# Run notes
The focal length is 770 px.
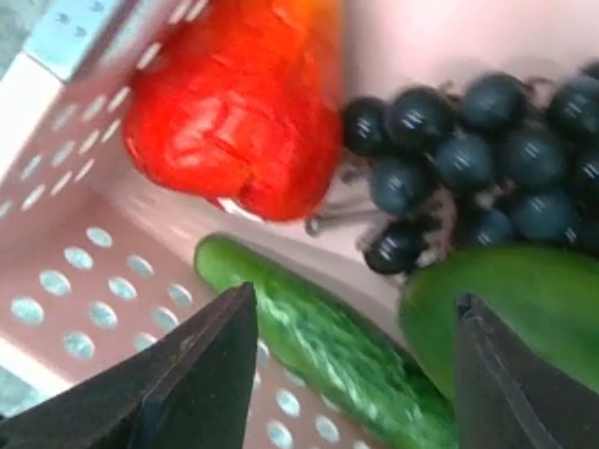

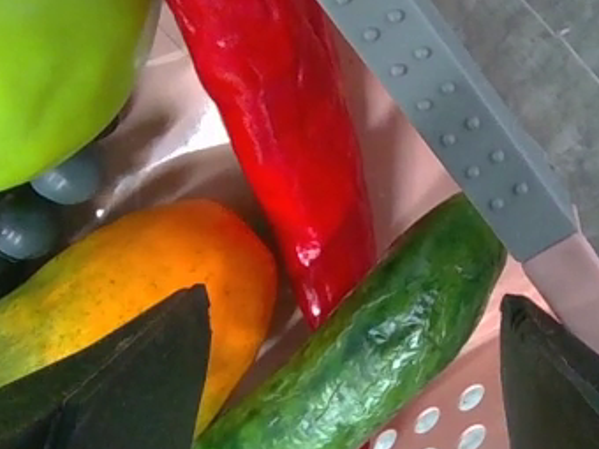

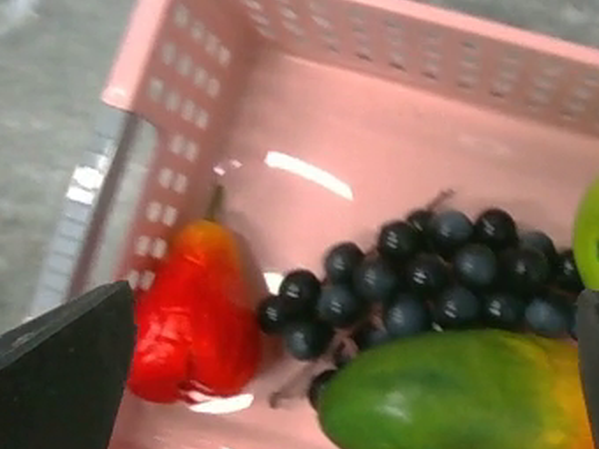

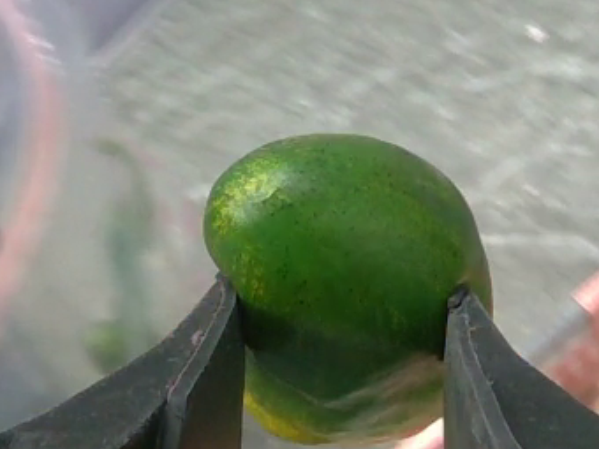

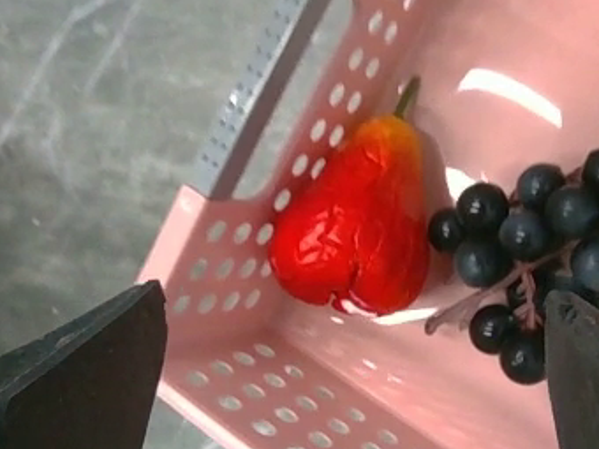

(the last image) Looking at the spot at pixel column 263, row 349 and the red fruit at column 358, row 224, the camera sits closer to the red fruit at column 358, row 224.
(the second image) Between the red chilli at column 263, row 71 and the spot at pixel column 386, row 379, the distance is eight centimetres.
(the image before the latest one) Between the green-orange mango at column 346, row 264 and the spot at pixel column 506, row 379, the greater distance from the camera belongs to the green-orange mango at column 346, row 264.
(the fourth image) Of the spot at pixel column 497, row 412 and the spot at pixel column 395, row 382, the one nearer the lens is the spot at pixel column 497, row 412.
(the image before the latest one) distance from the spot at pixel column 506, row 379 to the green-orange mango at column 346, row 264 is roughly four centimetres
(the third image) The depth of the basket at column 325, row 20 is twenty-nine centimetres.
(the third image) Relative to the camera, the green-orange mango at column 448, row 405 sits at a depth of twenty-five centimetres.
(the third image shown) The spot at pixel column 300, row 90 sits thirty-five centimetres from the camera.
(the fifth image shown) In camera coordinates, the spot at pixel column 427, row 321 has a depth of twenty-nine centimetres.
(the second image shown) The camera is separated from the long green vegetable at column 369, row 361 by eighteen centimetres.
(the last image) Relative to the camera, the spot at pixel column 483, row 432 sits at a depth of twenty-nine centimetres.
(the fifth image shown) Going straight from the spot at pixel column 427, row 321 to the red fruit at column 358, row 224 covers six centimetres.
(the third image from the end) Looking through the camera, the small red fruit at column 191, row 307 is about thirty centimetres away.
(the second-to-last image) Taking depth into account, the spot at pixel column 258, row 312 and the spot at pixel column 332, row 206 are two centimetres apart.
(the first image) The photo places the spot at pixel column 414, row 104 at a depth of twenty centimetres.
